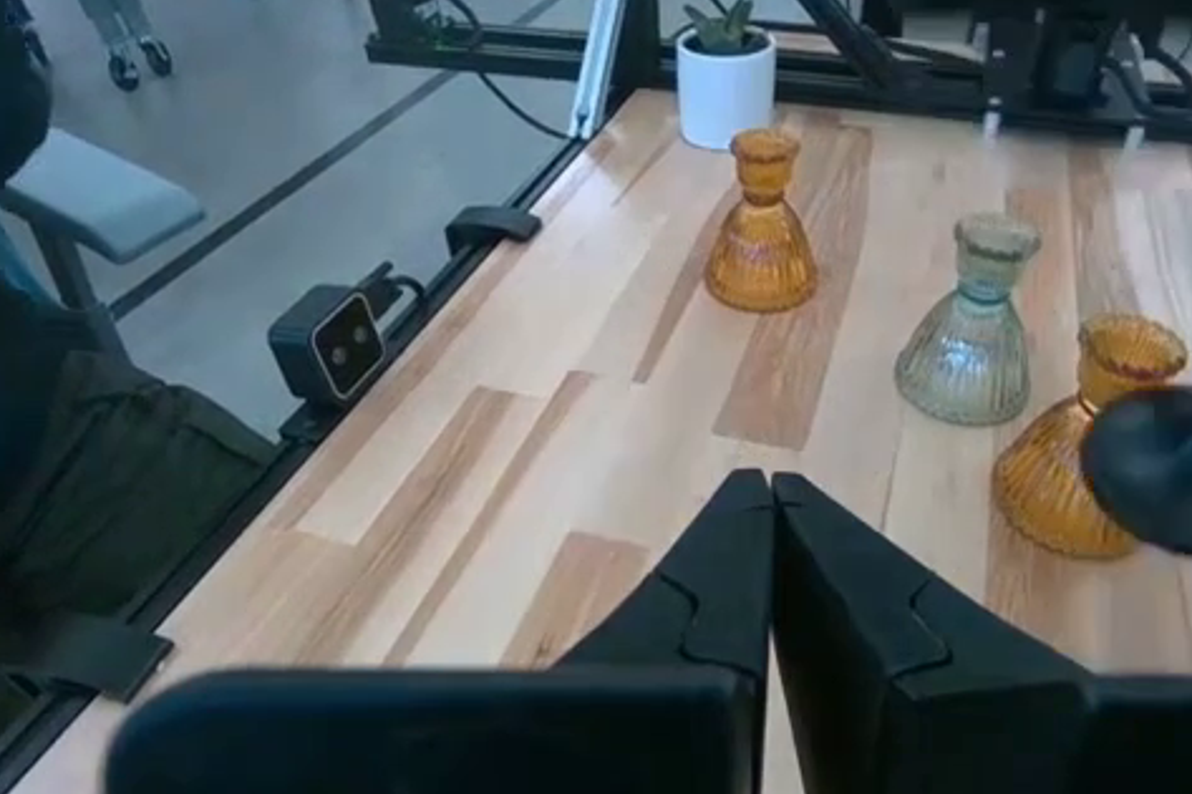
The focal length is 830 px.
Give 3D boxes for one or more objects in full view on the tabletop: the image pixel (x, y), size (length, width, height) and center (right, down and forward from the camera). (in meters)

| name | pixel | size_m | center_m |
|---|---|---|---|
| amber glass vase | [1039, 487] | [0.051, 0.046, 0.089] | [0.193, 0.021, 0.307] |

